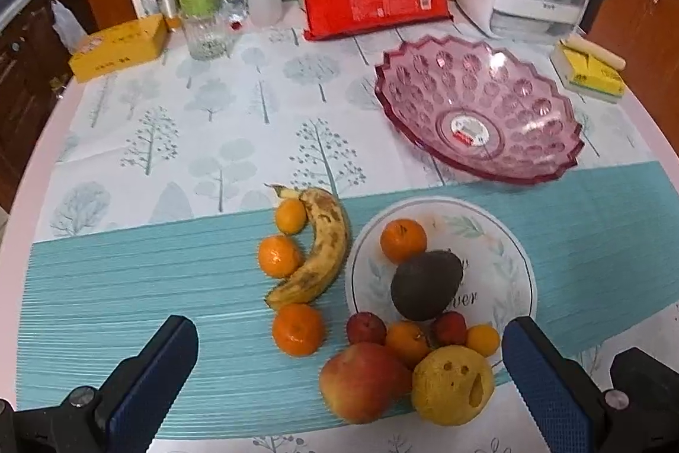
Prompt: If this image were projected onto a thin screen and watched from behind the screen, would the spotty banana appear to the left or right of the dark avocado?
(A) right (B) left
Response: A

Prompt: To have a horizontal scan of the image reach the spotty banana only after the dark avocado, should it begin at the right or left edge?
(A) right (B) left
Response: A

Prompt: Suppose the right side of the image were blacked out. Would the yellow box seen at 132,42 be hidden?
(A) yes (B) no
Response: B

